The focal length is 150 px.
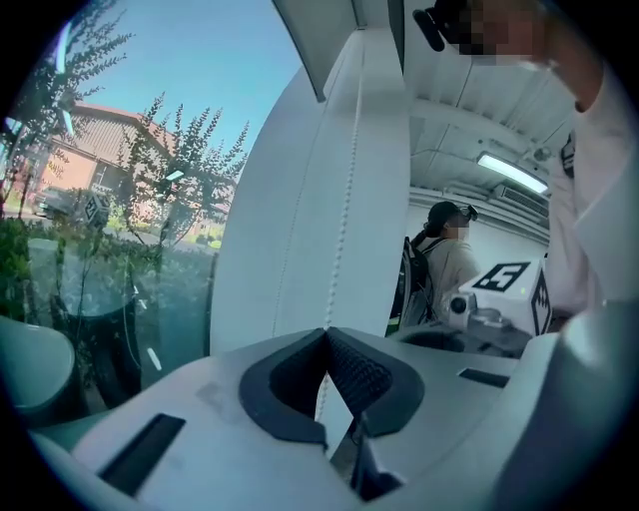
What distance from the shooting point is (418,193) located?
195.2cm

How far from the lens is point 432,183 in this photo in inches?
78.37

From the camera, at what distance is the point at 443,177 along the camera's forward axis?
175.7cm

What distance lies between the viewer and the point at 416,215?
2283 millimetres

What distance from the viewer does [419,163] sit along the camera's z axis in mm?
1702

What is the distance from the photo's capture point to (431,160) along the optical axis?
1.557m

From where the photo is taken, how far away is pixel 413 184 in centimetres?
220.8
